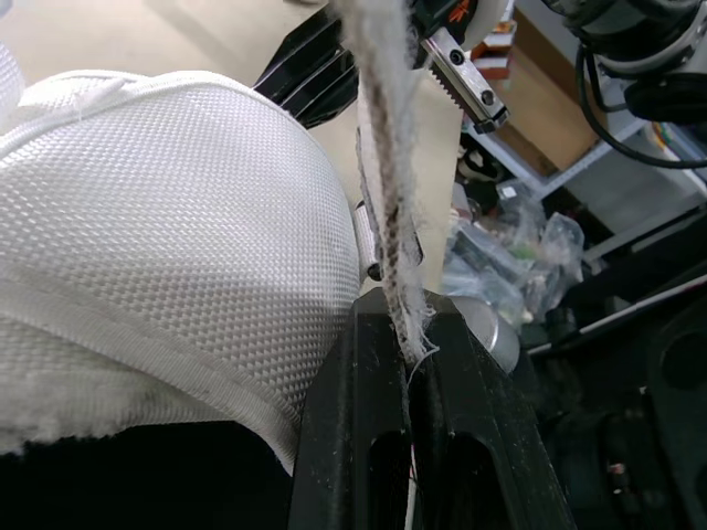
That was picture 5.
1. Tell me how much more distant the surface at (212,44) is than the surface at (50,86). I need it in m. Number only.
0.119
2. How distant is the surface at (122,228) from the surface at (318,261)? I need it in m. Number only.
0.039
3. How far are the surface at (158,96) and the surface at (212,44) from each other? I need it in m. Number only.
0.137
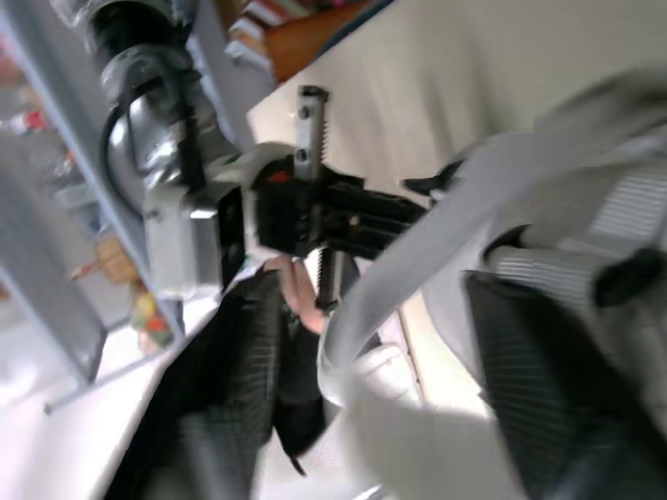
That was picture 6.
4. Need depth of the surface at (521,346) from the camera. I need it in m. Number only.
0.072
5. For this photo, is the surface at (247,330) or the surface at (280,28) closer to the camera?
surface at (247,330)
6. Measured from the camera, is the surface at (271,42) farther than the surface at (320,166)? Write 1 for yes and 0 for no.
1
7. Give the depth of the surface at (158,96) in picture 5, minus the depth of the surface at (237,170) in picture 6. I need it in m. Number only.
-0.108
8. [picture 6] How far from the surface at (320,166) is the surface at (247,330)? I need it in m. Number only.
0.135
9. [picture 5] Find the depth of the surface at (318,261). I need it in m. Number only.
0.094
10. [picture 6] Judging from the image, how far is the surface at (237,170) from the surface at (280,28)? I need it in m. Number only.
0.808
